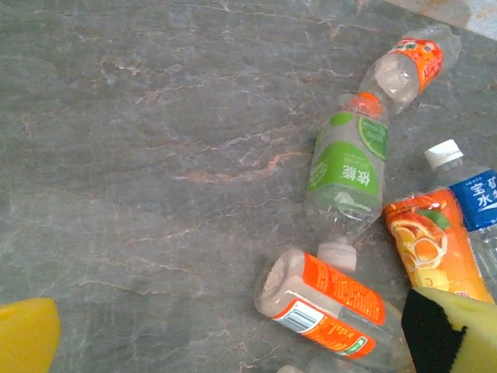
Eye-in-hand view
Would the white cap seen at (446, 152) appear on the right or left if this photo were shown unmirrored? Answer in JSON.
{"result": "right"}
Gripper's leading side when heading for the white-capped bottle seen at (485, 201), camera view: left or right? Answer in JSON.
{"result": "right"}
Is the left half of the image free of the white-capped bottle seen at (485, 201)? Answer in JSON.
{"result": "yes"}
